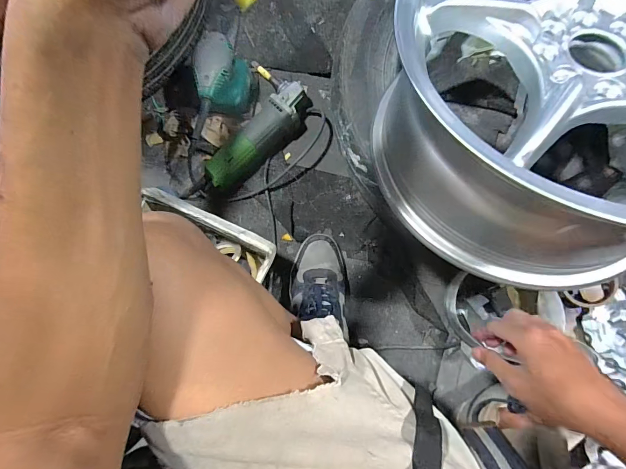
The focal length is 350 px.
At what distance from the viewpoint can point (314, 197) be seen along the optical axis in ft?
2.276

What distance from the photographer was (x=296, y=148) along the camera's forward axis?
2.324 feet

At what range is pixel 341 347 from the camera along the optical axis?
1.315 ft

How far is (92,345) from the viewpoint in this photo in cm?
19.0

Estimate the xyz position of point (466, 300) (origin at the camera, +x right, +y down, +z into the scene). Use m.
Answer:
(0.268, 0.115, 0.605)

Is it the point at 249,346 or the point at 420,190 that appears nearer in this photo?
the point at 249,346

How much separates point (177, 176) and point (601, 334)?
0.850m

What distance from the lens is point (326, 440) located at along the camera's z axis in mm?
280

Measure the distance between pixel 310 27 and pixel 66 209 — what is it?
698mm

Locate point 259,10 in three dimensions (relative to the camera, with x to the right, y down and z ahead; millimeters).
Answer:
(-114, -472, 732)

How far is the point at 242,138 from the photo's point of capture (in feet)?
2.119

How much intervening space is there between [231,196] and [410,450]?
533 mm

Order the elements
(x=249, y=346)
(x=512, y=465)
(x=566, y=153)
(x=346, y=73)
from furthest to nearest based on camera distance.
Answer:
(x=566, y=153), (x=346, y=73), (x=512, y=465), (x=249, y=346)

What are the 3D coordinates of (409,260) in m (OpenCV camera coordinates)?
(0.179, 0.048, 0.649)

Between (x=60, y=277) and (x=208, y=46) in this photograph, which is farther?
(x=208, y=46)

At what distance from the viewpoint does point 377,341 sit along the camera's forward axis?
0.658 m

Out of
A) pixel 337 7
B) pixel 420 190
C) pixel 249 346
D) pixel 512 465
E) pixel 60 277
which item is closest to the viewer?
pixel 60 277

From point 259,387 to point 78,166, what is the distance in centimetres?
21.1

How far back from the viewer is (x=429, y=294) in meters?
0.646

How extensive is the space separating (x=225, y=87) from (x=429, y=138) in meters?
0.408

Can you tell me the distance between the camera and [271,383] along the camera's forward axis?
299 millimetres

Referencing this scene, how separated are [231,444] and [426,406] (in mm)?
209

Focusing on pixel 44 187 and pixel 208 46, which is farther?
pixel 208 46
